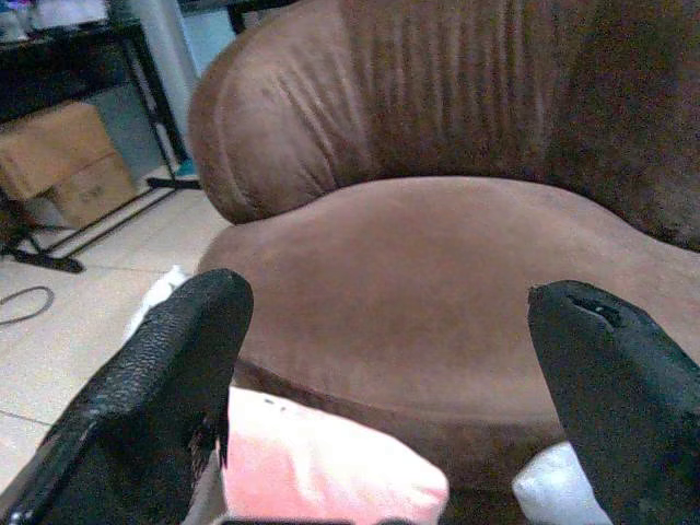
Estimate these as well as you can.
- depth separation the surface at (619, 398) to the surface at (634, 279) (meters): 0.438
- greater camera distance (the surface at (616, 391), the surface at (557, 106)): surface at (557, 106)
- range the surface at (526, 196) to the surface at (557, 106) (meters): 0.149
